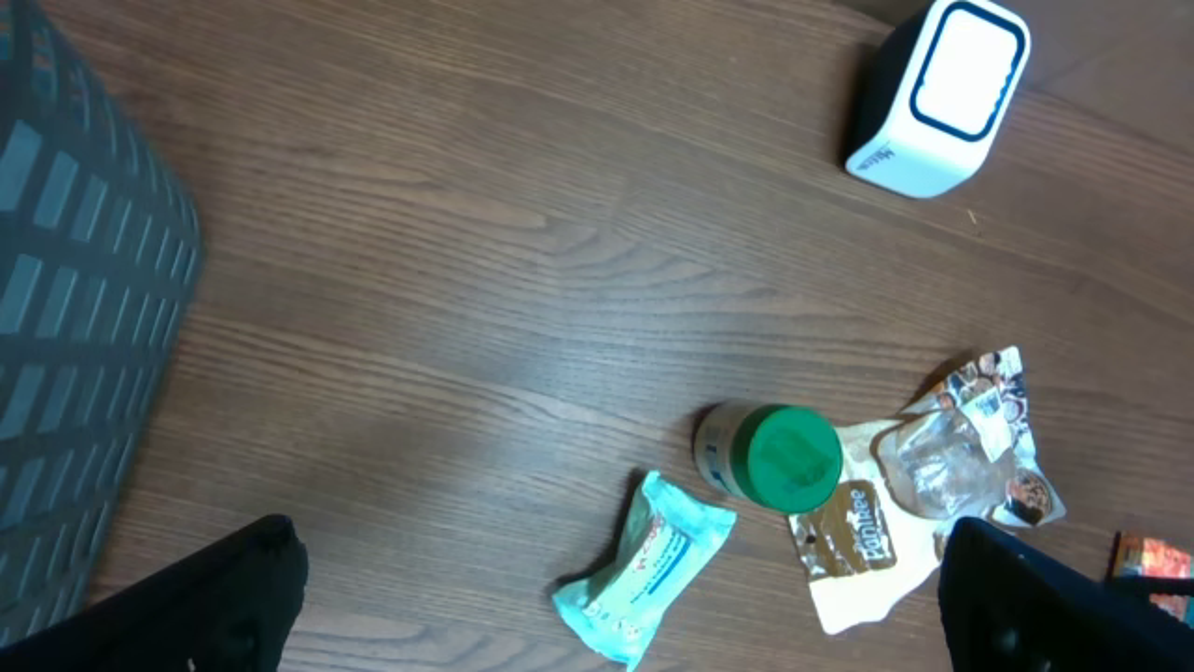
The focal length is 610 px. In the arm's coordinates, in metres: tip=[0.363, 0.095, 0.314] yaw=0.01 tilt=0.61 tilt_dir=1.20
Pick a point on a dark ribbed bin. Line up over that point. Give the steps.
Dark ribbed bin: pixel (101, 254)
Going straight down, the gripper lands at: (474, 434)
Offset right in the picture ~ -0.164 m
Offset up in the picture ~ 0.082 m
Picture right, in the arm's axes = (cos(yaw), sin(yaw)) = (cos(0.01), sin(0.01)) = (1.000, 0.010)
Picture up, in the arm's axes = (-sin(yaw), cos(yaw)) = (-0.010, 1.000)
Move = offset right * picture right + offset up * picture up = -0.164 * (1.000, 0.010) + 0.082 * (-0.010, 1.000) = (-0.165, 0.080) m
New position = tip + move = (0.363, 0.095) + (-0.165, 0.080) = (0.198, 0.175) m
Distance to move = sqrt((-0.165)**2 + 0.080**2) = 0.183 m
Lined up before the move (within 0.02 m)? 0.183 >= 0.02, so no
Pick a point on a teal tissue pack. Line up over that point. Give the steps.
Teal tissue pack: pixel (610, 605)
Going straight down, the gripper lands at: (474, 434)
Offset right in the picture ~ 0.087 m
Offset up in the picture ~ -0.107 m
Picture right, in the arm's axes = (cos(yaw), sin(yaw)) = (cos(0.01), sin(0.01)) = (1.000, 0.010)
Picture up, in the arm's axes = (-sin(yaw), cos(yaw)) = (-0.010, 1.000)
Move = offset right * picture right + offset up * picture up = 0.087 * (1.000, 0.010) + (-0.107) * (-0.010, 1.000) = (0.088, -0.106) m
New position = tip + move = (0.363, 0.095) + (0.088, -0.106) = (0.451, -0.011) m
Distance to move = sqrt(0.088**2 + (-0.106)**2) = 0.138 m
Lined up before the move (within 0.02 m)? 0.138 >= 0.02, so no
